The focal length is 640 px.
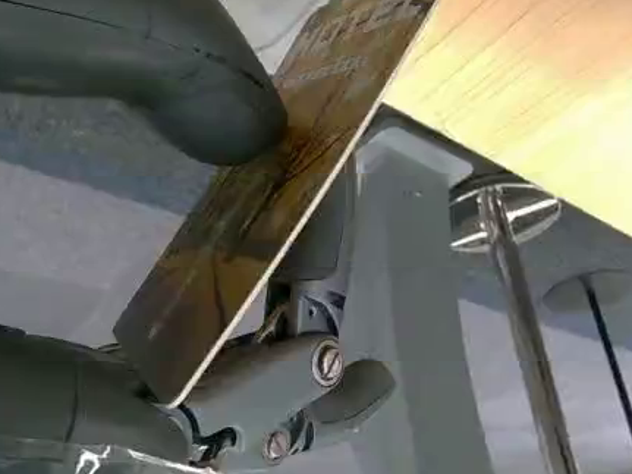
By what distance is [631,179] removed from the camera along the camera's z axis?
29.4 cm

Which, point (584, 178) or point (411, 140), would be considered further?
point (411, 140)

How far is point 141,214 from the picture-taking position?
1.615 metres

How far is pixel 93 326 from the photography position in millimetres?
2161

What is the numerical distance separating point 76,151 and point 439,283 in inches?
32.95

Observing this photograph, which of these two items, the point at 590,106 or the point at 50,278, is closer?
the point at 590,106

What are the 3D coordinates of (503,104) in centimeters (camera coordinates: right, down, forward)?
(7.0, -5.0, 24.5)

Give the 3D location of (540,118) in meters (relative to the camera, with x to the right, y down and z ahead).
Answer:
(0.086, -0.046, 0.253)

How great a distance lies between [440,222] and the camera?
1401mm

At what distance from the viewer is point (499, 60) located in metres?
0.224

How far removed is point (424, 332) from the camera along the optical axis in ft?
4.011

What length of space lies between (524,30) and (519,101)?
0.119 feet

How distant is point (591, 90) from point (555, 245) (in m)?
1.759

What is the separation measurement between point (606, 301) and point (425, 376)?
52.37 inches

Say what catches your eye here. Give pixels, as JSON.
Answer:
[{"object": "card", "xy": [288, 154]}]

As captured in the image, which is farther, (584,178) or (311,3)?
(584,178)

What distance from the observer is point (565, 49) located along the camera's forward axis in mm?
223

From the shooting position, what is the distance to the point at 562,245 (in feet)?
6.238
